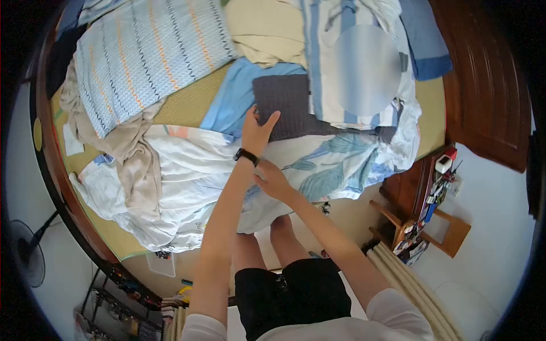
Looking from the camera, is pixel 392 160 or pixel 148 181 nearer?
pixel 148 181

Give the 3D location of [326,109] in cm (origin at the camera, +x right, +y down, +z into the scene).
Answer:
(13.8, -16.7, 41.6)

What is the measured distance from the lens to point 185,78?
0.357 meters

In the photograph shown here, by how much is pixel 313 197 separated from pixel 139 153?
1.861 ft

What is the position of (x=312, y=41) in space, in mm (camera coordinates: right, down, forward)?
(105, -357, 360)

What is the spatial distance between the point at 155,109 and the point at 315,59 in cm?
45.3

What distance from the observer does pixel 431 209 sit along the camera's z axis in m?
0.788

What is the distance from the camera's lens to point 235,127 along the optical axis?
45.0 centimetres

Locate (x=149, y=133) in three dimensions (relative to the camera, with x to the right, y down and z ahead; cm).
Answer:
(-34.3, -11.6, 39.0)

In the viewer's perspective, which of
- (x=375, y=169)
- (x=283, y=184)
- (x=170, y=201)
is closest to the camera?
(x=283, y=184)

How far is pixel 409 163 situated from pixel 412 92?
1.047 feet

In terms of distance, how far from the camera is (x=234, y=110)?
417mm

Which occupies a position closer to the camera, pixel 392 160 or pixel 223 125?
pixel 223 125

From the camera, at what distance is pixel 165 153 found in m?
0.425

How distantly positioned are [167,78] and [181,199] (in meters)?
0.344

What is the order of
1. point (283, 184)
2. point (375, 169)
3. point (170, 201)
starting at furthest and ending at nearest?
point (375, 169), point (170, 201), point (283, 184)

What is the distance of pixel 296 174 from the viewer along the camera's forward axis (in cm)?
54.6

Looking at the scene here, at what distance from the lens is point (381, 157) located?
0.583 meters

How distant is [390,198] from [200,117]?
143.2 cm

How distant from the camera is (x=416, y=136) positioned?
578mm

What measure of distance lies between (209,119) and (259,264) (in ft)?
1.608

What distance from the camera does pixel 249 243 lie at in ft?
1.954
